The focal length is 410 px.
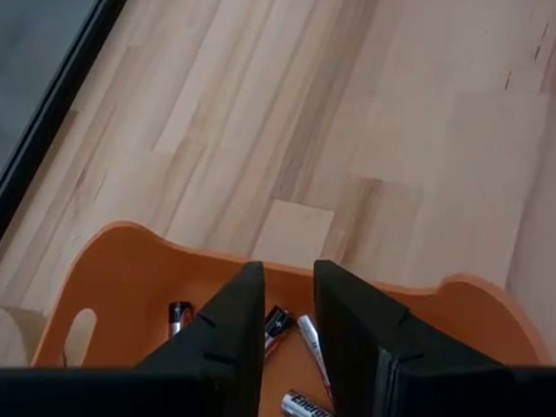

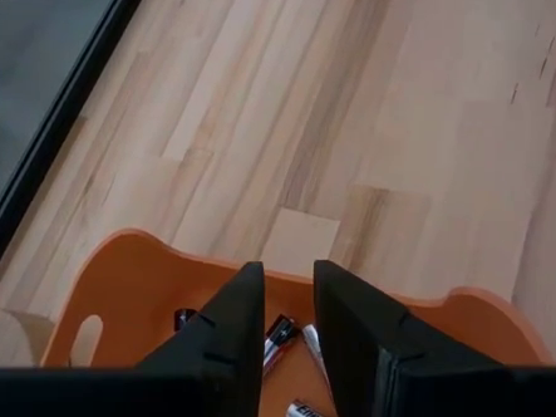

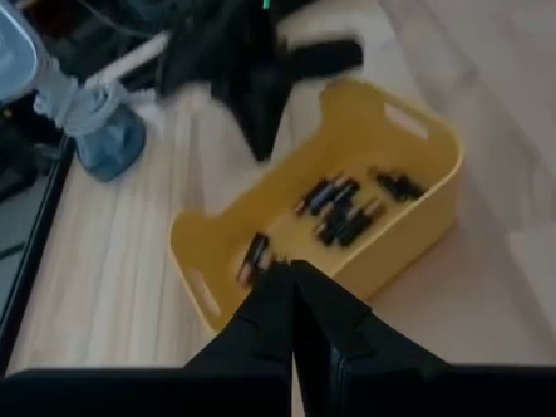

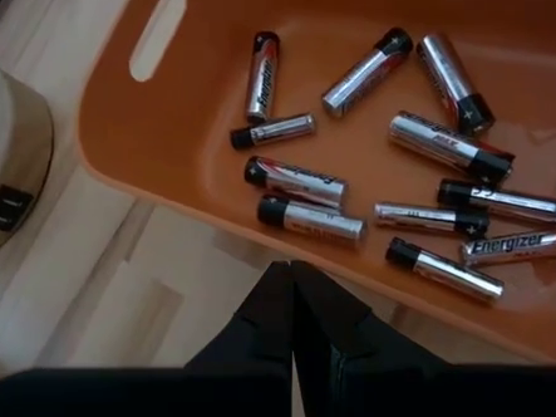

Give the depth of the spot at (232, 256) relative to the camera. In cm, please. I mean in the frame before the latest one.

37.9cm.

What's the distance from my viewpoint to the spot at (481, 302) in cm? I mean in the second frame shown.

13.7cm.

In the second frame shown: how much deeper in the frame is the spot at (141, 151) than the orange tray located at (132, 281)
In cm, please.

11.8cm.

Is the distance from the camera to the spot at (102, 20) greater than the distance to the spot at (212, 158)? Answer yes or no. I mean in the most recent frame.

Yes.

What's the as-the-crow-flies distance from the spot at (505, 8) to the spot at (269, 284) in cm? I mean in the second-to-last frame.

44.8cm.

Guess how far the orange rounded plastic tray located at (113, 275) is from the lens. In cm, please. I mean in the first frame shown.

21.4cm.

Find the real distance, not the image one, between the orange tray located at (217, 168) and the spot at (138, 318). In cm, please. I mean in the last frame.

9.0cm.

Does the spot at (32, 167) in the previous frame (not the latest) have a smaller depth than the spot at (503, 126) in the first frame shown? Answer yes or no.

No.

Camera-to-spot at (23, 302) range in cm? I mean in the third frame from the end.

32.1cm.

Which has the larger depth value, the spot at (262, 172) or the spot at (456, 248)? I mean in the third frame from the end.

The spot at (262, 172).

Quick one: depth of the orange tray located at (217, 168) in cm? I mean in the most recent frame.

21.4cm.

